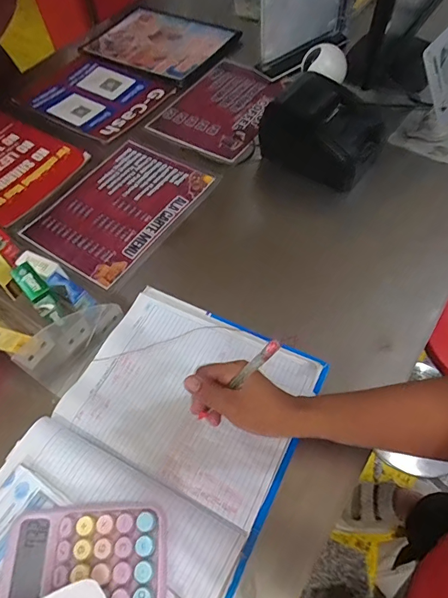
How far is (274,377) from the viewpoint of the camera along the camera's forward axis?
1.664 feet

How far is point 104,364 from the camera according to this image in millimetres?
535

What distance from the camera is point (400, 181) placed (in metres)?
0.699

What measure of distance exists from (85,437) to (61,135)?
643 millimetres

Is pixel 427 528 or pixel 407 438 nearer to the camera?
pixel 407 438

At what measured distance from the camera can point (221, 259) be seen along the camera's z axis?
26.24 inches

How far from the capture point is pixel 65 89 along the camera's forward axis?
93.7 cm

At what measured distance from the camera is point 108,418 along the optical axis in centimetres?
48.7

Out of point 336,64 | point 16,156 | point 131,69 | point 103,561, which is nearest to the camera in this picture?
point 103,561

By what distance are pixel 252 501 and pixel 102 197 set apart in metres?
0.547

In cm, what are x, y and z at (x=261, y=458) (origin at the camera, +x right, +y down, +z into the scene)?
(4.2, 17.8, 46.0)

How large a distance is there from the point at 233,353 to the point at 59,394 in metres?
0.232

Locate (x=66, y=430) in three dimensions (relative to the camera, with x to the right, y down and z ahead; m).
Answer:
(-0.183, 0.152, 0.478)

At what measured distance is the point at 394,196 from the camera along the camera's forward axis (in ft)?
2.270

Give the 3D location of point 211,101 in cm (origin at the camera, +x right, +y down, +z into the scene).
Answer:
(-2.6, -40.1, 84.0)

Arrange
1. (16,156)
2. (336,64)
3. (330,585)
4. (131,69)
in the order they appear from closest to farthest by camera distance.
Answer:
(336,64)
(16,156)
(131,69)
(330,585)

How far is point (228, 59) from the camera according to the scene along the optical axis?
0.940m

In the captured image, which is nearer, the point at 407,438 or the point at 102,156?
the point at 407,438

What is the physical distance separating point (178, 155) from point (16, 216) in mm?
308

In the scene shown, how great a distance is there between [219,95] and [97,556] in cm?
86.3

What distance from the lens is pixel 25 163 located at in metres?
0.798

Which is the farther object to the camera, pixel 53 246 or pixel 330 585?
pixel 330 585

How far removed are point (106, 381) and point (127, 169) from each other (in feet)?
1.379
